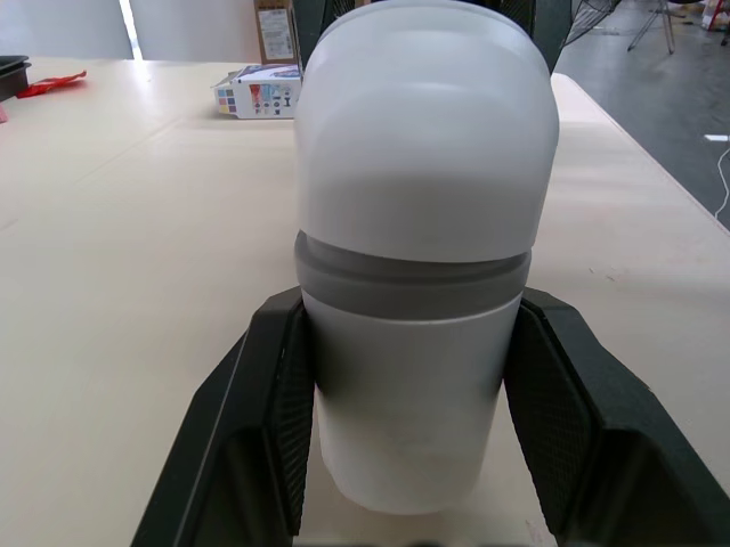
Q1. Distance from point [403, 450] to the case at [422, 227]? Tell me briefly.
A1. Taking depth into account, the case at [422, 227] and point [403, 450] are 1.8 inches apart.

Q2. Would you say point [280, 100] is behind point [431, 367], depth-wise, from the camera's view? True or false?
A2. True.

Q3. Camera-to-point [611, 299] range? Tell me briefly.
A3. The range from the camera to point [611, 299] is 6.9 inches.

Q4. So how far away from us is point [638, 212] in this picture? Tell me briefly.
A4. Point [638, 212] has a depth from the camera of 9.3 inches.

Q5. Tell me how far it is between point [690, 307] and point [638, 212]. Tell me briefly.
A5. The segment joining point [690, 307] and point [638, 212] has a length of 3.2 inches.

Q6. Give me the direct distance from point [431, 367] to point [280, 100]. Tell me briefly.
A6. As the crow flies, point [431, 367] to point [280, 100] is 14.2 inches.

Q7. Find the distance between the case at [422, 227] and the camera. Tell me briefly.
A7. The z-distance from the camera to the case at [422, 227] is 2.5 inches.

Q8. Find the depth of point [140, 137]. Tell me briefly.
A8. Seen from the camera, point [140, 137] lies at a depth of 13.7 inches.

